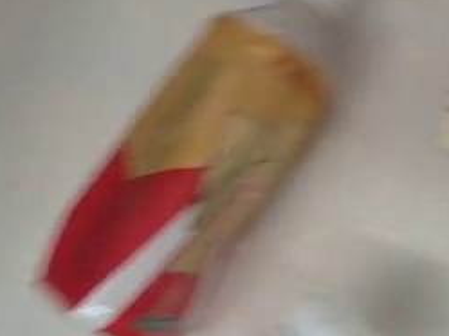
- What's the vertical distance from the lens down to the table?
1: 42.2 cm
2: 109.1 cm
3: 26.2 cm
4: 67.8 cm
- 3
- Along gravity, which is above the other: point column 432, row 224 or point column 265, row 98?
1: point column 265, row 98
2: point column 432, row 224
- 1
